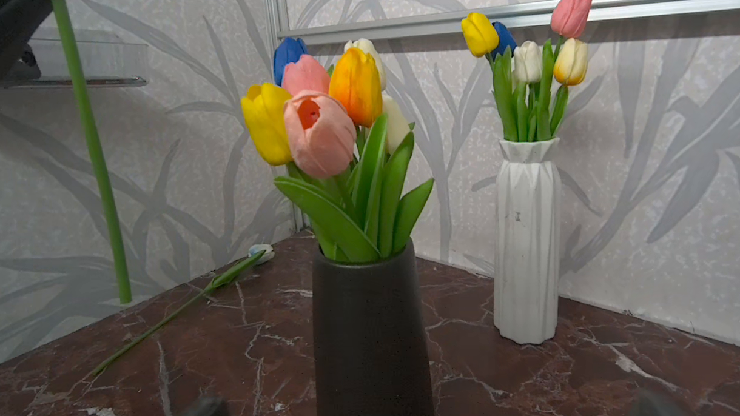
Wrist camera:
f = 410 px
What would a ruler say the white vase @ x=527, y=177 is, lengthwise?
[A] 49 cm
[B] 24 cm
=> B
What width must the gripper clear to close on the white vase @ x=527, y=177?
[A] 7 cm
[B] 5 cm
[C] 11 cm
=> A
How far apart are the white vase @ x=527, y=177 and the yellow tulip @ x=264, y=102 in real space, point to point?
[A] 32 cm
[B] 19 cm
=> A
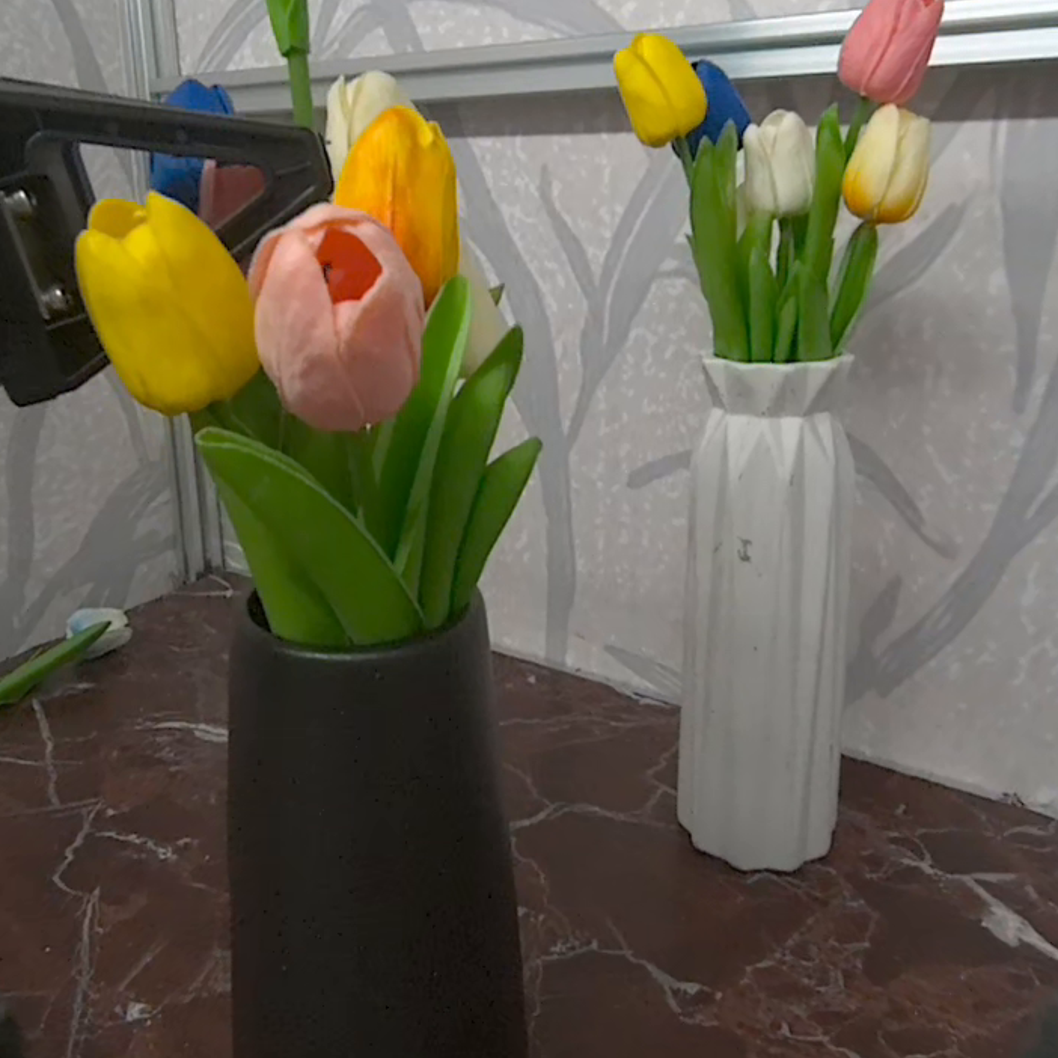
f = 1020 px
How far apart are the black vase @ x=382, y=989 and the white vase @ x=773, y=480 in real space, point to point?
[A] 13 cm
[B] 57 cm
[C] 118 cm
[D] 28 cm
=> D
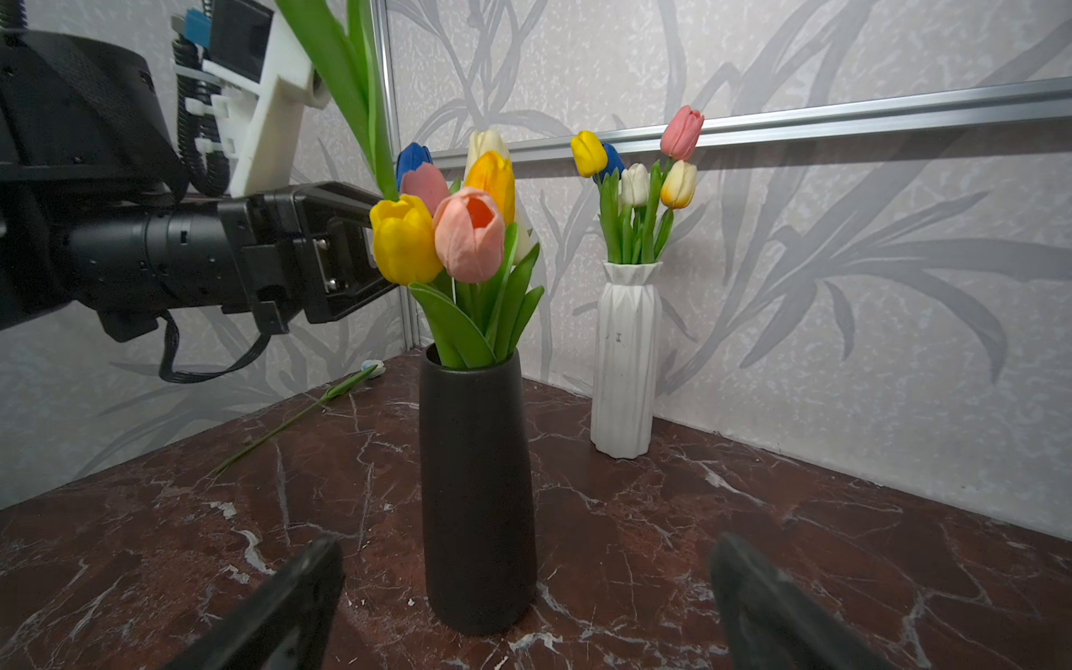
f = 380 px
How far apart are the yellow tulip @ x=403, y=233 and the black vase @ x=478, y=524 in real space, point to point?
[A] 12 cm
[B] 20 cm
=> B
